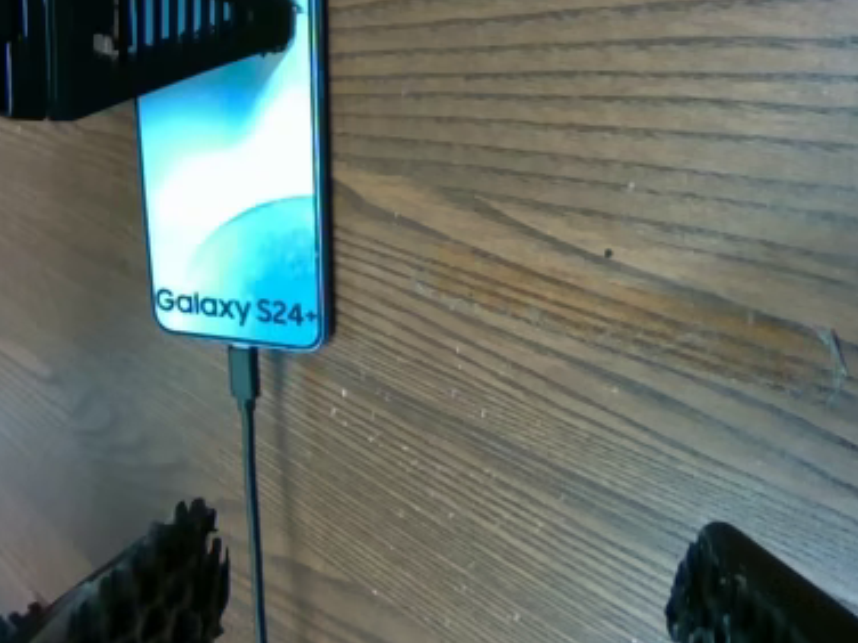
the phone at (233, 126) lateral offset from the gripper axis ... 8.6 centimeters to the left
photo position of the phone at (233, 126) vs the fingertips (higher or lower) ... higher
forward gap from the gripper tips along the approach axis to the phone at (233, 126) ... 19.5 centimeters
